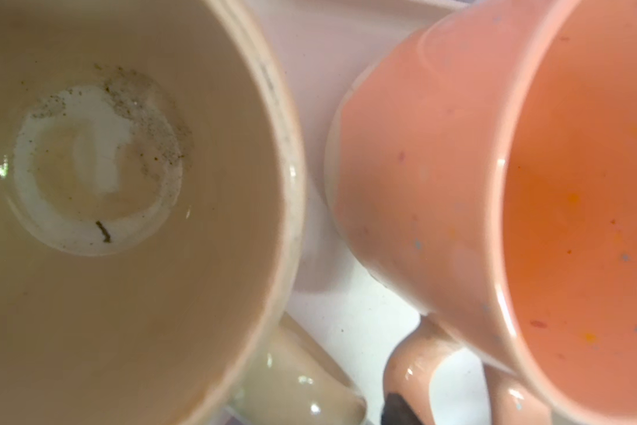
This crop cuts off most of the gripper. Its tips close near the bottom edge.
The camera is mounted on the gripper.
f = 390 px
(1) How much farther forward along the gripper's axis is the beige-yellow cup at column 16, row 194 than the fingertips?
Solution: 4.7 cm.
(2) Do I correct left or right to get aligned with the beige-yellow cup at column 16, row 194?
Solution: Left, I think.
